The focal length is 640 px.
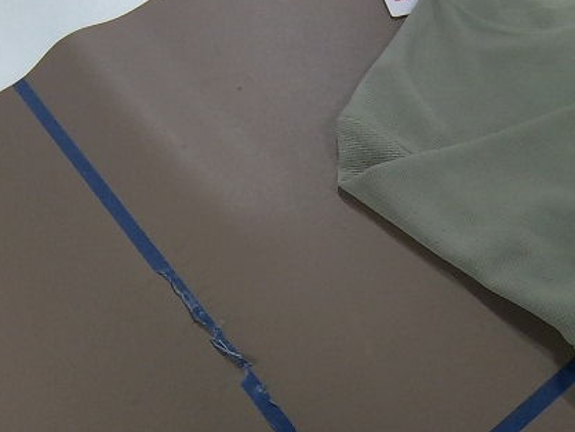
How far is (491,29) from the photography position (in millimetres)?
473

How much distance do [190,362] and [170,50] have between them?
0.787 ft

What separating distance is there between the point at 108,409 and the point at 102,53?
26.7 centimetres

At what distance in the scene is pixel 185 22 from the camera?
0.50 m

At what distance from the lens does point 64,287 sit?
1.323 feet

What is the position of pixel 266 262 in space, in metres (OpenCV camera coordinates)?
(-0.013, 0.029, 0.401)

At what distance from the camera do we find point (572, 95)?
0.44 meters

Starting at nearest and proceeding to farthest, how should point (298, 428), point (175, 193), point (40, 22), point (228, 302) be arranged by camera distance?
point (298, 428) → point (228, 302) → point (175, 193) → point (40, 22)

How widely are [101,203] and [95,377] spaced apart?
0.12 metres

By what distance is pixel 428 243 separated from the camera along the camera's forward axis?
39.8cm

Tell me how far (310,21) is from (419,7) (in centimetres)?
8.1

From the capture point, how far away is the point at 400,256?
396 mm

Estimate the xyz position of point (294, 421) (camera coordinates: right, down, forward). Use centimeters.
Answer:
(0.4, 11.5, 35.3)

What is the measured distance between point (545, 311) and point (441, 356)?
65 mm

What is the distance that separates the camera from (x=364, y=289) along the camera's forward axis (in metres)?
0.39

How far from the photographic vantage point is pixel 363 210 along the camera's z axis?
413mm

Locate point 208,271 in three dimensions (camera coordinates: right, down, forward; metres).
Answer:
(-0.049, 0.035, 0.401)

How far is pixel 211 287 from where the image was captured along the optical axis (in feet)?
1.30

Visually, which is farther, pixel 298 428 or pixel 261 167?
pixel 261 167

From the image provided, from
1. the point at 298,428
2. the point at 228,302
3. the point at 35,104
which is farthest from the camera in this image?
the point at 35,104

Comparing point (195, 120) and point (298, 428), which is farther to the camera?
point (195, 120)

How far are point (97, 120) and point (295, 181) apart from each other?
0.499 feet

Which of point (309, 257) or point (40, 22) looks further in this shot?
point (40, 22)
